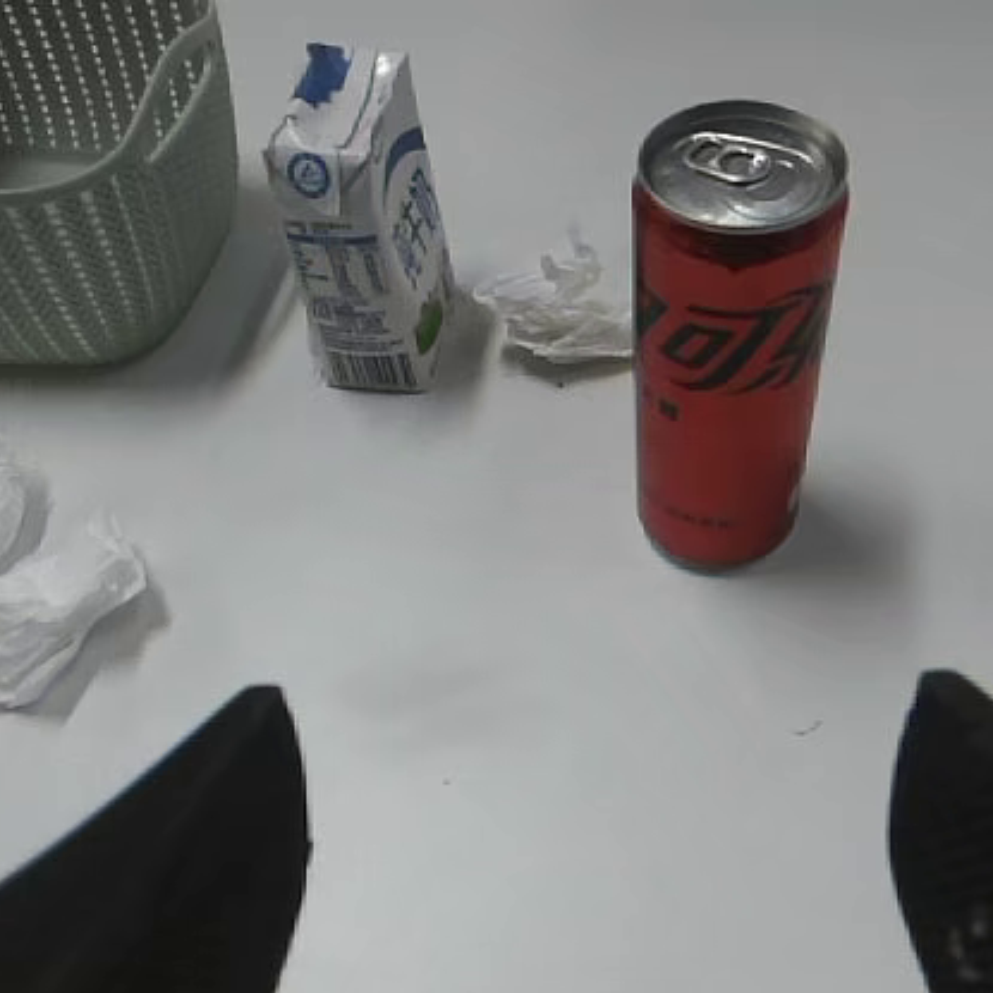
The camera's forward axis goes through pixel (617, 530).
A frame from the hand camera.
Input: Using the camera axes x right, y up, z backward, what are the x, y, z coordinates of the cola in mm?
Output: [33, 52, -313]
